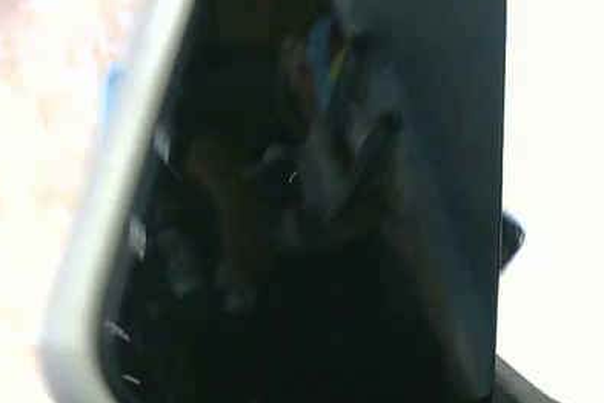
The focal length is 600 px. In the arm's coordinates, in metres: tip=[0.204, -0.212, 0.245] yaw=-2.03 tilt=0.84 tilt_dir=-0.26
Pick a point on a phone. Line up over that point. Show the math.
Phone: at (271, 309)
Spot straight below the gripper: (452, 297)
Error right in the image ≈ 0.004 m
Error up in the image ≈ 0.019 m
Image right, in the arm's axes = (cos(yaw), sin(yaw)) = (cos(-2.03), sin(-2.03)) = (-0.443, -0.896)
Image up, in the arm's axes = (-sin(yaw), cos(yaw)) = (0.896, -0.443)
Move = error right × image right + error up × image up = 0.004 × (-0.443, -0.896) + 0.019 × (0.896, -0.443) = (0.015, -0.012) m
Target = tip + move = (0.204, -0.212) + (0.015, -0.012) = (0.219, -0.224) m
Length of the move = √(0.015² + (-0.012)²) = 0.019 m
Lined up before the move (within 0.02 m)? 0.019 < 0.02, so yes
